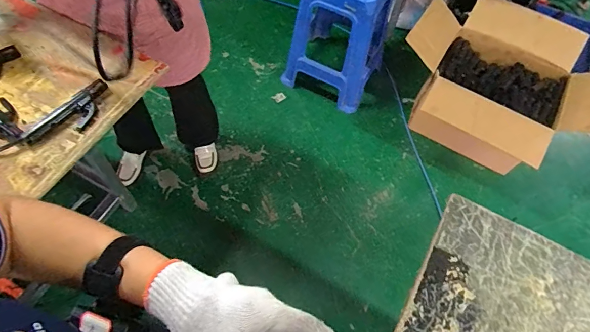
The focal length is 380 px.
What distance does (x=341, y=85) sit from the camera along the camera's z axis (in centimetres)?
171.0

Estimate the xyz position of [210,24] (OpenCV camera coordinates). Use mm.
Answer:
(-436, -731, 1969)

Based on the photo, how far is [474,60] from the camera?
168.4cm

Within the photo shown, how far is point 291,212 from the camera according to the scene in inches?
60.15

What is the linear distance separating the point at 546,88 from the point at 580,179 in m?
0.548

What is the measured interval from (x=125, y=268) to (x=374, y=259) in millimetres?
1270

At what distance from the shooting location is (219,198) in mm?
1553

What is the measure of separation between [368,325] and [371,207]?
1.526ft

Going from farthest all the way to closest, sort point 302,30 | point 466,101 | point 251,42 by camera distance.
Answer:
point 251,42, point 302,30, point 466,101

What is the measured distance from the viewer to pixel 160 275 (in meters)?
0.323

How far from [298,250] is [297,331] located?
1.232 meters

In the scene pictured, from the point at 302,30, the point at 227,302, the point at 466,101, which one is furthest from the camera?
the point at 302,30

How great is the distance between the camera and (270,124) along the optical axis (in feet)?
5.756

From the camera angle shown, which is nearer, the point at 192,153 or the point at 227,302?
the point at 227,302

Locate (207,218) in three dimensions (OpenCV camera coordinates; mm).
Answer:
(-346, 208, 1510)

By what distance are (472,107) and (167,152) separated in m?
1.266

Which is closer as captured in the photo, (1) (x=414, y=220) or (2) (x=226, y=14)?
(1) (x=414, y=220)

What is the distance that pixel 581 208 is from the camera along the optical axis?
66.37 inches

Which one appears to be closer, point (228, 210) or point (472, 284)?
point (472, 284)

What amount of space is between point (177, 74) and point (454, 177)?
1.206 meters

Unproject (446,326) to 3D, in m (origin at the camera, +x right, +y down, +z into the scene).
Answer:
(0.257, 0.272, 0.645)

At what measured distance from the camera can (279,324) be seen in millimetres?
290

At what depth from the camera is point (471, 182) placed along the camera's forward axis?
162.8 centimetres
